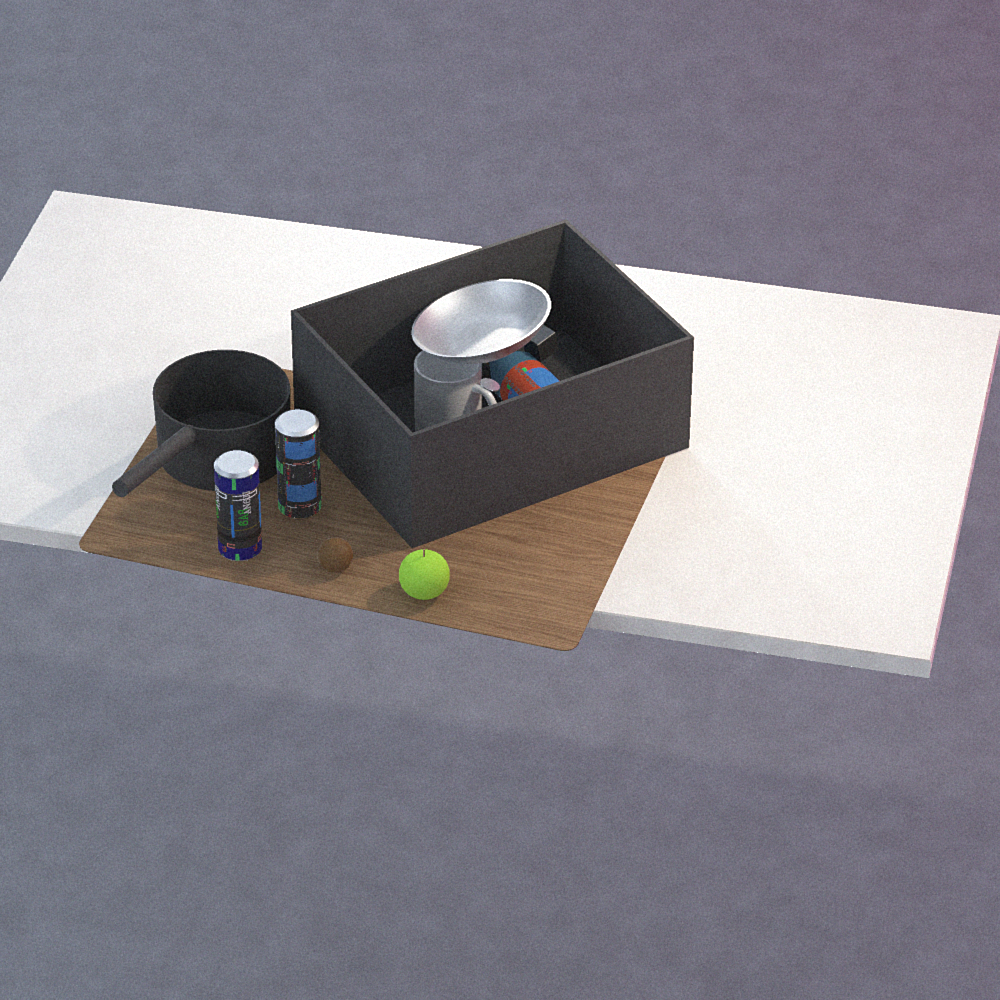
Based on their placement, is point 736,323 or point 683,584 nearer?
point 683,584

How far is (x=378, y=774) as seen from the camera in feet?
17.851

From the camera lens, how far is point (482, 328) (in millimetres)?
4751

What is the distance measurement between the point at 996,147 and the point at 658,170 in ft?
2.006

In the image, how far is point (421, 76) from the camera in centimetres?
693.9

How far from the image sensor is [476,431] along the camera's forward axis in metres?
4.532

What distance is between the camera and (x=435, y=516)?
4574 mm

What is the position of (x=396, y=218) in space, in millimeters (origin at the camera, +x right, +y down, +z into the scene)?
(-180, -488, 6570)

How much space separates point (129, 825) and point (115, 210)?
87.6 cm

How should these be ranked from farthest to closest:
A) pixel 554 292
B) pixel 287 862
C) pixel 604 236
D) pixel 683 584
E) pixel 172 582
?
pixel 604 236
pixel 172 582
pixel 287 862
pixel 554 292
pixel 683 584

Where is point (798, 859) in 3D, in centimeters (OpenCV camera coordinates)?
(41.8, 50.4, 530.6)

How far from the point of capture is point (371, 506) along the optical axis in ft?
15.250

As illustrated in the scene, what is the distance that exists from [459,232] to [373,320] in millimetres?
1799

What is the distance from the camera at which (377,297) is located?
4738 millimetres

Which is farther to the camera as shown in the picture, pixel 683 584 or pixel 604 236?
pixel 604 236

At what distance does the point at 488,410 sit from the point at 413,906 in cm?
97.7

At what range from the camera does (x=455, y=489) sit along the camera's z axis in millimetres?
4567
